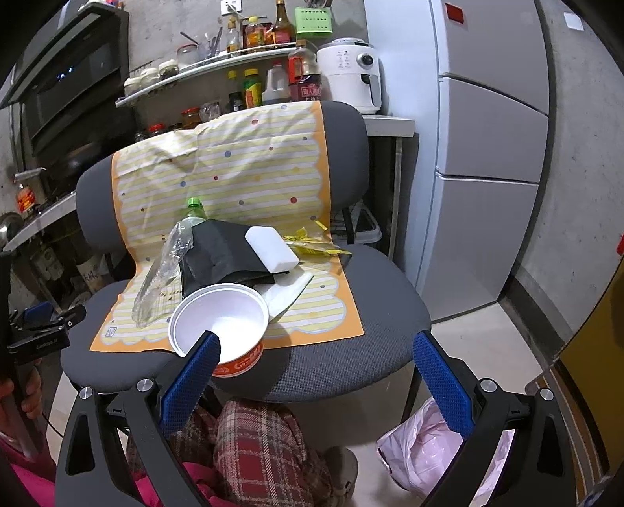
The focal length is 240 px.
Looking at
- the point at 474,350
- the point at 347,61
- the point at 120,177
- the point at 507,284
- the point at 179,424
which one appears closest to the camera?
the point at 179,424

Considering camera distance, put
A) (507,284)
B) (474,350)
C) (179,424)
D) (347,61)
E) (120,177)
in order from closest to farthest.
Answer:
(179,424) → (120,177) → (347,61) → (474,350) → (507,284)

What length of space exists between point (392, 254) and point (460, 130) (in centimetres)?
49.9

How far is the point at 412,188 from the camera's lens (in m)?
0.725

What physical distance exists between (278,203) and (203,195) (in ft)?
0.611

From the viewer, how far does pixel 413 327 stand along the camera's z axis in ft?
1.167

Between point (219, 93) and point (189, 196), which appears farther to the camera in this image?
point (219, 93)

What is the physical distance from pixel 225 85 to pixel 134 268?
0.777 m

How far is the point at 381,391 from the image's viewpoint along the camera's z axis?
2.249 ft

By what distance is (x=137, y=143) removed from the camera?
0.489 meters

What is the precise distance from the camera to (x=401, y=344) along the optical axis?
33.3 centimetres

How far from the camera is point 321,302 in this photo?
431 millimetres

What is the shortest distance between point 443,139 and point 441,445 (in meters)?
0.718

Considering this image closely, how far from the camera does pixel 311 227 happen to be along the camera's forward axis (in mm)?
616

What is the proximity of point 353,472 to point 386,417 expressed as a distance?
21.1cm

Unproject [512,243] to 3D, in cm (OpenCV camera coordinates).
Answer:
(77.6, -5.3, 70.0)

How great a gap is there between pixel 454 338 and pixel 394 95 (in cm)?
94.5

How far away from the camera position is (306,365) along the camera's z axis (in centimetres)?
32.5

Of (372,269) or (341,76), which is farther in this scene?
(341,76)

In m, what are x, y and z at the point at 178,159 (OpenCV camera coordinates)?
(-0.322, -0.232, 0.493)

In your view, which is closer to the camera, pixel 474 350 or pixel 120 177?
pixel 120 177

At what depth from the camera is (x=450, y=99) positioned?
417 millimetres

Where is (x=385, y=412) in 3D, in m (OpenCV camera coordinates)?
(0.233, 0.501, 0.625)
